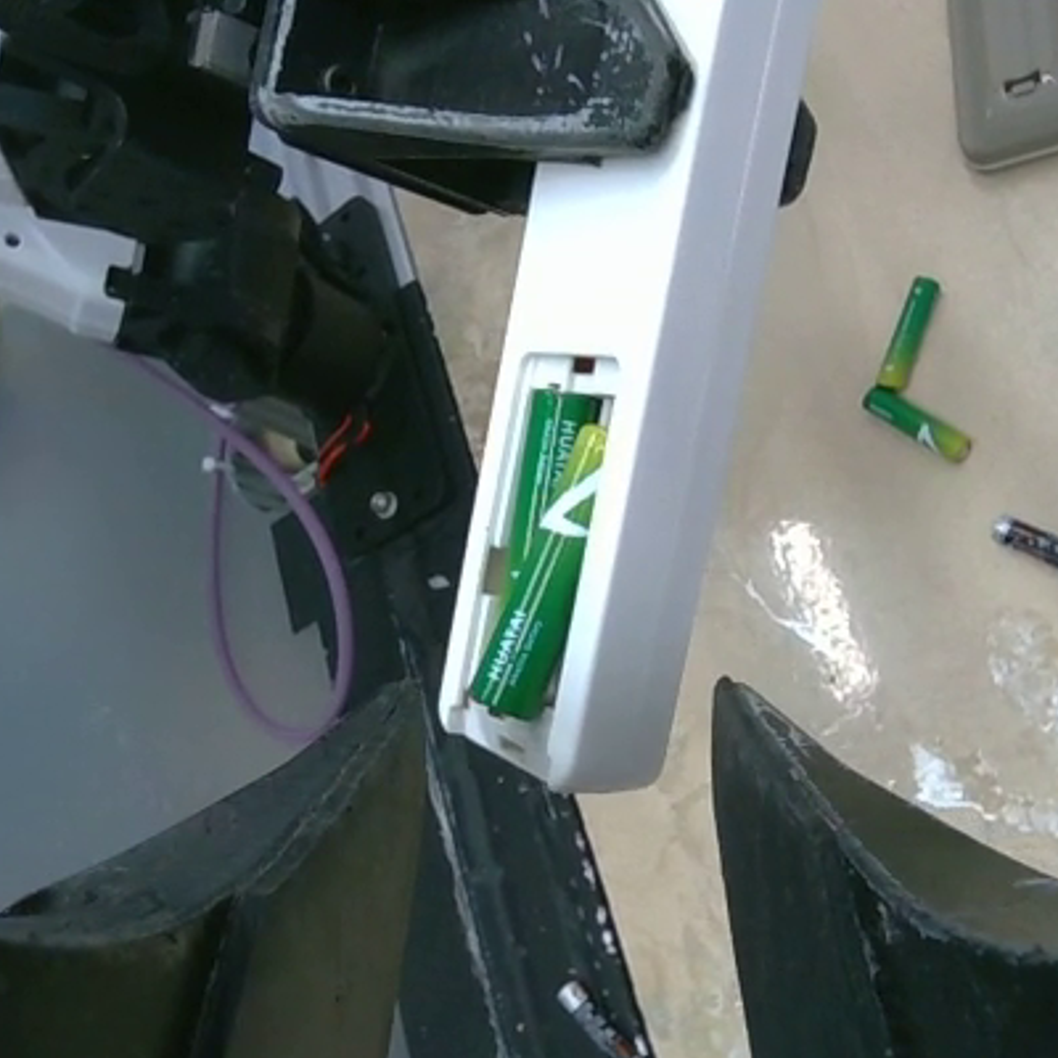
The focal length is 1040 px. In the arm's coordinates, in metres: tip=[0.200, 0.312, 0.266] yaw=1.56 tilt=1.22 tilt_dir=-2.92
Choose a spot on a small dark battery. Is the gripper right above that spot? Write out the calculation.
Small dark battery: pixel (601, 1030)
Where the gripper would land: (563, 699)
Offset right in the image ≈ -0.139 m (measured parallel to the ground, though from here the point appears right of the landing spot)
Offset up in the image ≈ -0.084 m
Image right, in the arm's axes = (cos(yaw), sin(yaw)) = (cos(1.56), sin(1.56)) = (0.011, 1.000)
Image up, in the arm's axes = (-sin(yaw), cos(yaw)) = (-1.000, 0.011)
Move = offset right · image right + offset up · image up = -0.139 · (0.011, 1.000) + (-0.084) · (-1.000, 0.011) = (0.082, -0.140) m
Goal = tip + move = (0.200, 0.312) + (0.082, -0.140) = (0.282, 0.172) m
Length of the move = √(0.082² + (-0.140)²) = 0.162 m
Lined up (within 0.02 m)? 0.162 ≥ 0.02, so no
